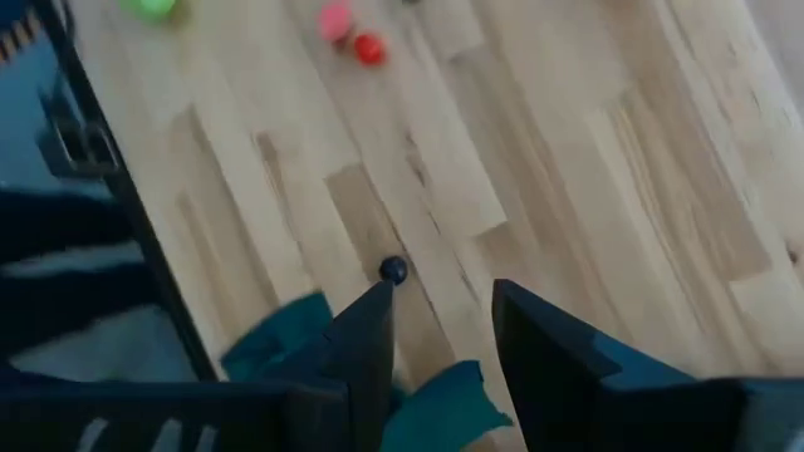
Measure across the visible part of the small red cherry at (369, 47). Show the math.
True size ≈ 2.7 cm
Endpoints: (369, 33), (369, 65)
Apparent size = 65 − 33 = 32 px
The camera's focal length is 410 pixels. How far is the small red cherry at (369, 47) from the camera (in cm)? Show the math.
Distance = focal length × true size / apparent size = 410 × 2.7 / 32 = 34.6 cm
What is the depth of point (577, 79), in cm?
32.0
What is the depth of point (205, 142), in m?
0.383
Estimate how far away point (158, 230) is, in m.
0.397
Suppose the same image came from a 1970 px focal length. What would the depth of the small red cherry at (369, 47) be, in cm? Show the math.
Distance = focal length × true size / apparent size = 1970 × 2.7 / 32 = 166.2 cm
